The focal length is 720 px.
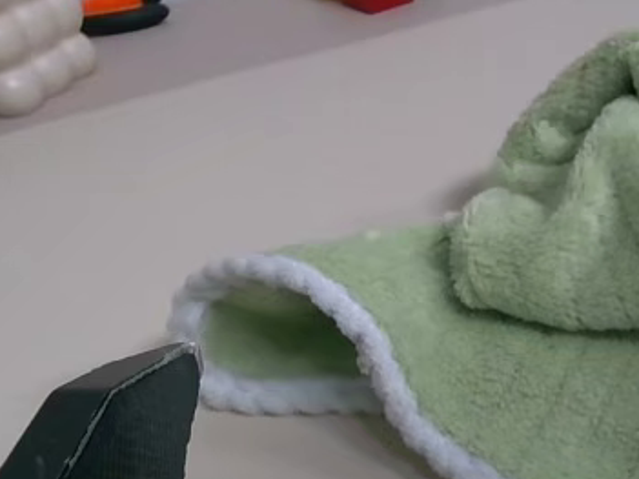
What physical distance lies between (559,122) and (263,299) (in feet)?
0.39

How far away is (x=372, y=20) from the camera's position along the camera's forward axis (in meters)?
0.49

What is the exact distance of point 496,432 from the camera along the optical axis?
0.567 feet

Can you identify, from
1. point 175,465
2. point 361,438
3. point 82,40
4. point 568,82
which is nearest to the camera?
point 175,465

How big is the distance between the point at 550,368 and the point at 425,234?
58 mm

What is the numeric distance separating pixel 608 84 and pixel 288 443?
14.9 cm

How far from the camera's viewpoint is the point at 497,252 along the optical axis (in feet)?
0.64

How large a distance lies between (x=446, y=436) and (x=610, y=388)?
0.05 m

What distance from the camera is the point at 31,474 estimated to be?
2.58 inches

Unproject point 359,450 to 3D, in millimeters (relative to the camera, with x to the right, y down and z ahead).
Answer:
(10, 54, 180)

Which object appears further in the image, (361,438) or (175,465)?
(361,438)

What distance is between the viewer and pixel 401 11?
505mm

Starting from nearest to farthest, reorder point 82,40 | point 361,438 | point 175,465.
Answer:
point 175,465, point 361,438, point 82,40

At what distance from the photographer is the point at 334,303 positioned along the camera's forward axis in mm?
175

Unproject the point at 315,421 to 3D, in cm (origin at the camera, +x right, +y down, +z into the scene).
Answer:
(-0.1, 4.9, 18.9)

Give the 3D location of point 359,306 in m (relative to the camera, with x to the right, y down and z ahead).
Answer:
(0.010, 0.017, 0.177)

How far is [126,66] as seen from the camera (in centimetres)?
47.4

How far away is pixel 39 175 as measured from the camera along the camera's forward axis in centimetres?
35.1

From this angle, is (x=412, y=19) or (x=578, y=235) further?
(x=412, y=19)

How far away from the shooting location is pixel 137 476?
79 mm

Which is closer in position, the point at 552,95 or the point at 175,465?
the point at 175,465

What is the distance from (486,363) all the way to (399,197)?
0.11 m

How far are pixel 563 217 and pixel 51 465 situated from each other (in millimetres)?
160
